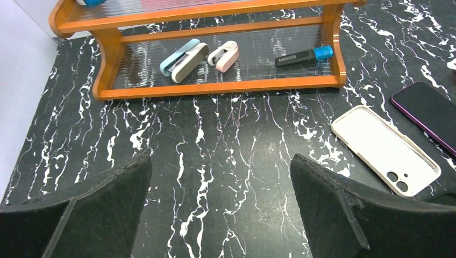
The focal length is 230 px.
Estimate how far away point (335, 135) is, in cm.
38.6
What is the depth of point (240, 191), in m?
0.369
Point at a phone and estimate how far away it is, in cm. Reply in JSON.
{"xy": [420, 102], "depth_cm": 38.6}
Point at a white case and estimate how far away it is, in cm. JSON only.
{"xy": [385, 149], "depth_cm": 36.2}
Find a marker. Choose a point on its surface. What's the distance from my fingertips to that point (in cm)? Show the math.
Where the fingertips would meet: pixel (220, 159), depth ≈ 14.9 cm
Marker: pixel (309, 56), depth ≈ 43.3 cm
Forward = object depth - fingertip depth = 43.3 - 14.9 = 28.4 cm
Right of the fingertips ≈ 16.3 cm
Down from the fingertips ≈ -15.8 cm
Straight-line distance = √(forward² + right² + down²) = √(28.4² + 16.3² + (-15.8)²) = 36.4 cm
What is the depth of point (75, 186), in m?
0.091
